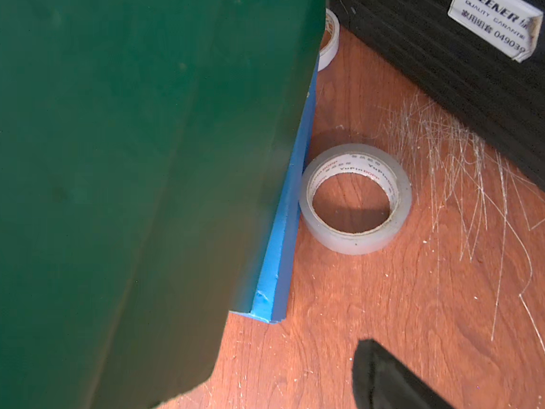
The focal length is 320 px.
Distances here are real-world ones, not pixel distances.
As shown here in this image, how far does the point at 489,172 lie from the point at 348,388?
0.236 meters

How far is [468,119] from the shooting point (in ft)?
1.158

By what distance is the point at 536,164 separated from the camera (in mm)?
320

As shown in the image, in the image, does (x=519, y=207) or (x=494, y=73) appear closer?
(x=494, y=73)

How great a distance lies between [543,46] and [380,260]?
0.640 ft

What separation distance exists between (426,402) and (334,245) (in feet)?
0.838

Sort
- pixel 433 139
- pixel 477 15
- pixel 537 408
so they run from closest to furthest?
pixel 477 15
pixel 537 408
pixel 433 139

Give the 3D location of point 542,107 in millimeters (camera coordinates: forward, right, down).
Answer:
(279, 190, -67)

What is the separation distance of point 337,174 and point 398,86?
0.400ft

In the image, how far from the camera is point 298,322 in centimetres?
34.7

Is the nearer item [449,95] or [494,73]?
[494,73]

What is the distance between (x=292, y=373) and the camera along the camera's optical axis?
1.102 ft

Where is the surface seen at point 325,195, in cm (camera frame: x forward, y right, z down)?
(38.0, 5.4, -1.1)

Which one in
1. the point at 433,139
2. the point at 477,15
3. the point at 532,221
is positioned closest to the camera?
the point at 477,15

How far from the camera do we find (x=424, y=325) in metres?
0.334

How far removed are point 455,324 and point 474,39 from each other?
223 millimetres

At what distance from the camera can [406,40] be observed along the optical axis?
350mm

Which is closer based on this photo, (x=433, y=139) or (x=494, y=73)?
(x=494, y=73)

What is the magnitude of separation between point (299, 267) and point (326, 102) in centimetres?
19.1

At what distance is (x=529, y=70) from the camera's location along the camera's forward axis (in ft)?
0.872

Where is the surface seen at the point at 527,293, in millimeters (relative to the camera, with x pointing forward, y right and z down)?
(332, 208, 68)

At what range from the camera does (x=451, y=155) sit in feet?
1.222

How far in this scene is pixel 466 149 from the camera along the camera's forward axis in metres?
0.372
